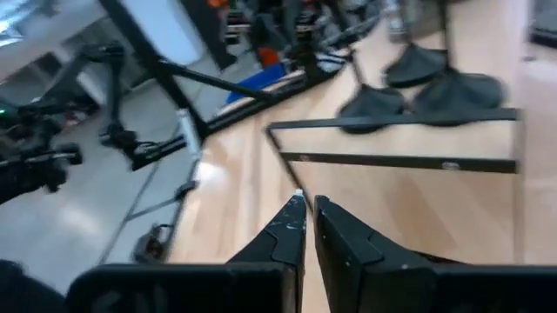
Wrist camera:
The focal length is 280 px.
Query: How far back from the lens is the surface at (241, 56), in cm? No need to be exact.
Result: about 297cm
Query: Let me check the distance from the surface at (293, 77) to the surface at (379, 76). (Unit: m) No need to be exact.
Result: about 0.58m
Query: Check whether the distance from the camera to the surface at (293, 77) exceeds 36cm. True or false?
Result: true
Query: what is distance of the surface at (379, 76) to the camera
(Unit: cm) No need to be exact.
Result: about 33cm
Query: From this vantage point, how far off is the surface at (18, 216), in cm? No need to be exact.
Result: about 394cm
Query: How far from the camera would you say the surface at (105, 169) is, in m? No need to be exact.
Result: about 3.96m
